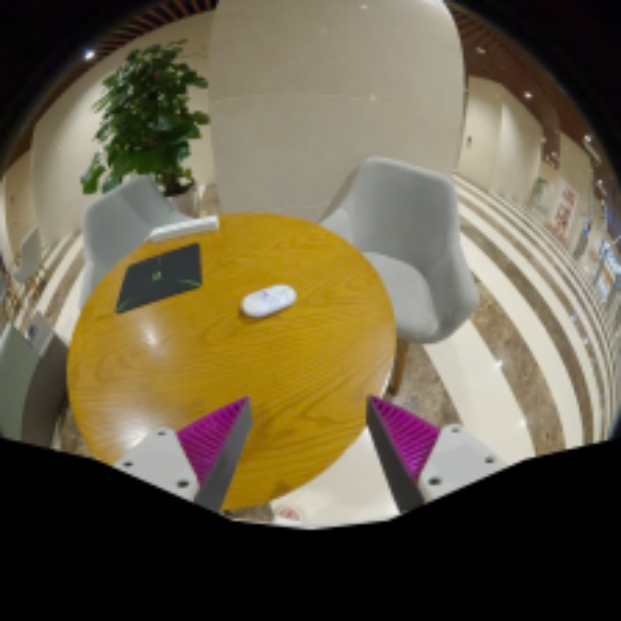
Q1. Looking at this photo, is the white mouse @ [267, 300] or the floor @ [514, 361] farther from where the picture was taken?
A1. I'd go with the floor.

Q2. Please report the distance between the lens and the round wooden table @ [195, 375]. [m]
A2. That's 0.362 metres.

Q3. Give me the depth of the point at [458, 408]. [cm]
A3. The camera is 116.3 centimetres from the point at [458, 408].

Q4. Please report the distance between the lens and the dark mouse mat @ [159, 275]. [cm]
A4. Close to 52.9 centimetres.

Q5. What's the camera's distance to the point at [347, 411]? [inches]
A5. 13.1 inches from the camera.

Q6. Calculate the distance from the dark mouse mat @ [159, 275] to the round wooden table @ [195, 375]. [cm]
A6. They're about 32.3 centimetres apart.

